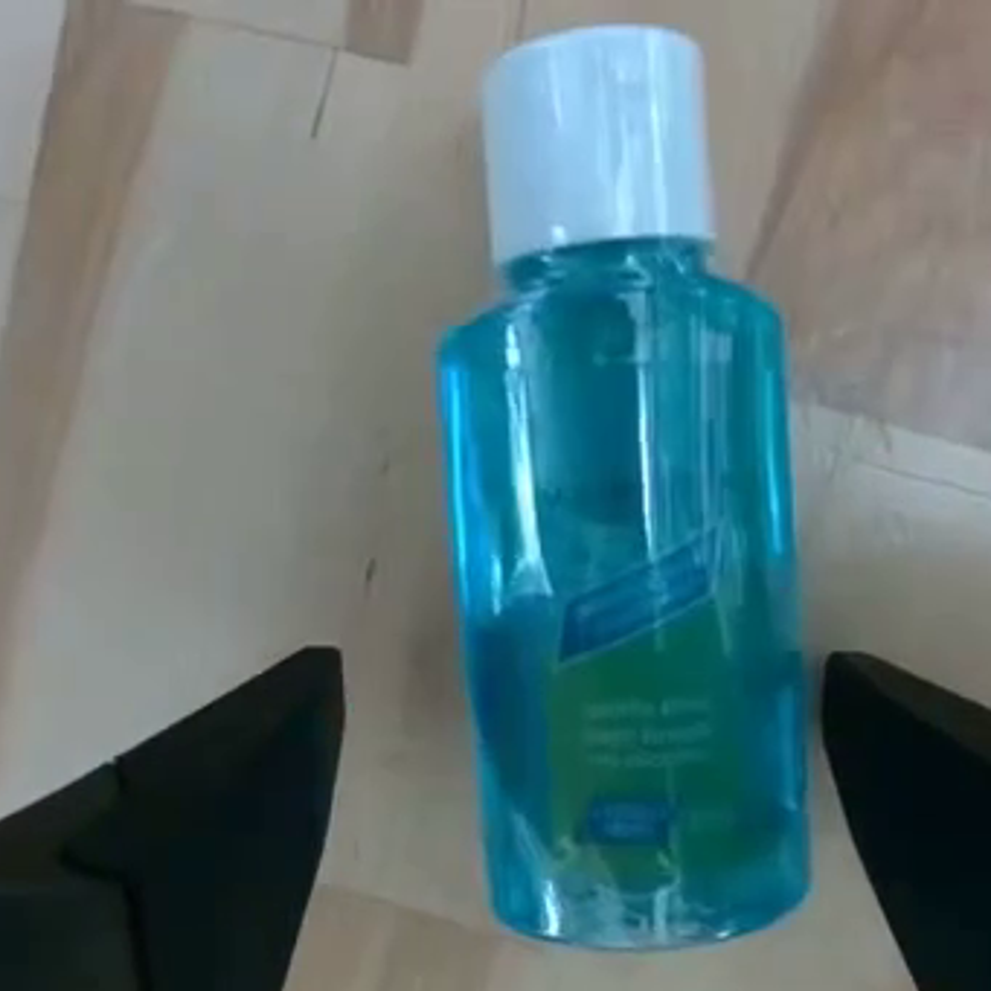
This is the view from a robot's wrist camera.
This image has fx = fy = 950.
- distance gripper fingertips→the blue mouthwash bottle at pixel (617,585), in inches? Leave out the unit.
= 1.0
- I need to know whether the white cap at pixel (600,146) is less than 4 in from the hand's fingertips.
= Yes
